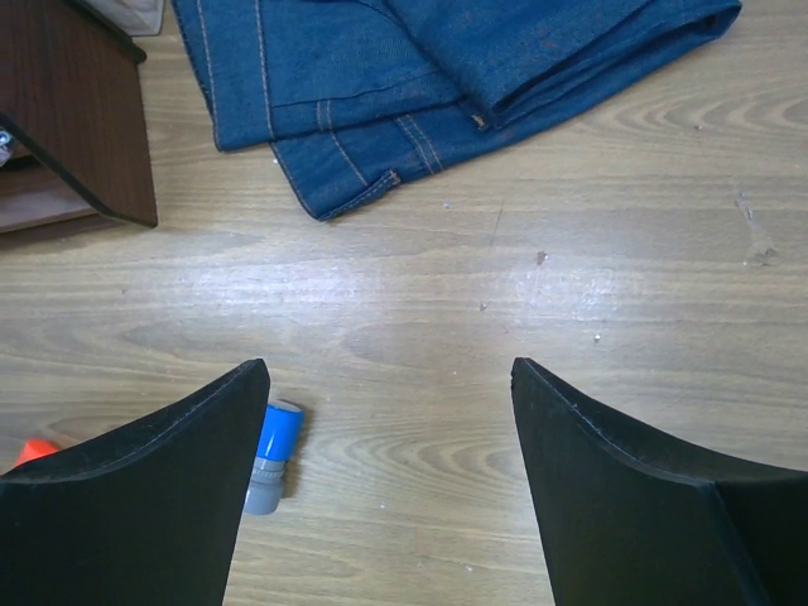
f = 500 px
To grasp the jeans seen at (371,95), the jaws have to slide left.
To be level with the jeans, the gripper must still advance 22.0 cm.
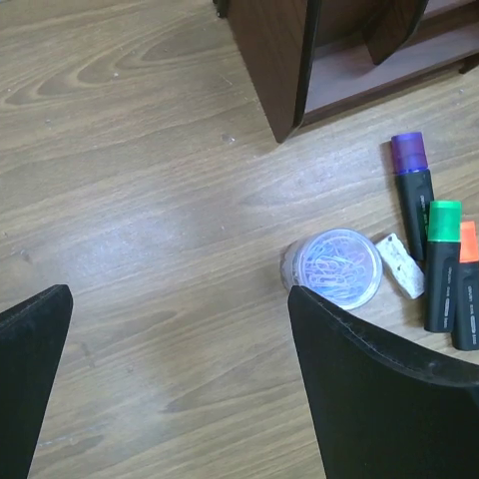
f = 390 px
To grasp the purple marker seen at (408,157), the jaws have to slide right.
To be level with the small white eraser, the gripper must still advance 10.5 cm.
